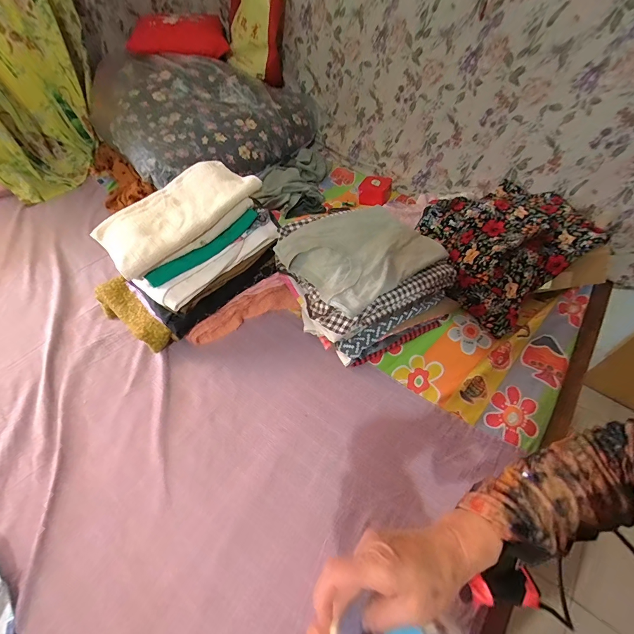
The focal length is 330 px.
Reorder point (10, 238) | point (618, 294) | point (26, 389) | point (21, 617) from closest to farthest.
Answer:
1. point (21, 617)
2. point (26, 389)
3. point (10, 238)
4. point (618, 294)

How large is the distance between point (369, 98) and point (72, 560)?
1511mm

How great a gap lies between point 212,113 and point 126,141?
319mm

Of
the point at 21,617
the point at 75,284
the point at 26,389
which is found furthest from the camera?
the point at 75,284

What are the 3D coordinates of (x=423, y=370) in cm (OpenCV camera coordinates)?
(23.7, 11.9, 73.4)

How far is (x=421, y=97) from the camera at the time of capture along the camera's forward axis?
1.132 m

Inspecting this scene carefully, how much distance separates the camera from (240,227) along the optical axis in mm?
713

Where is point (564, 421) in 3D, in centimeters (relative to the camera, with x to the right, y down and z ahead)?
(54.0, 22.7, 71.8)

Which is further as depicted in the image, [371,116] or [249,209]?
[371,116]

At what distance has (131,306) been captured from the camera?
2.469ft

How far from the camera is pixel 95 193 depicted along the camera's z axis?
1204 mm

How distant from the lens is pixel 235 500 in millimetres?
569

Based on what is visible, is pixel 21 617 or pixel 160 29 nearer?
pixel 21 617

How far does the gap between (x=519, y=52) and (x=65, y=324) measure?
1.416m

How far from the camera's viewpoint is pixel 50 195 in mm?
1234

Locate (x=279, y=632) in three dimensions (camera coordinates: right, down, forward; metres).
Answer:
(-0.053, 0.440, 0.460)

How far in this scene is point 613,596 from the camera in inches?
41.40

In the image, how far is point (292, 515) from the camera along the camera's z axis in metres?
0.556

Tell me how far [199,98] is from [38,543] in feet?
4.431

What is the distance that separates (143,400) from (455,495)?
2.046ft

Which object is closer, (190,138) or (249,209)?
(249,209)

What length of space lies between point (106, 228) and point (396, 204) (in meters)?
0.842

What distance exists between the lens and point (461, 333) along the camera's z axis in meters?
0.803
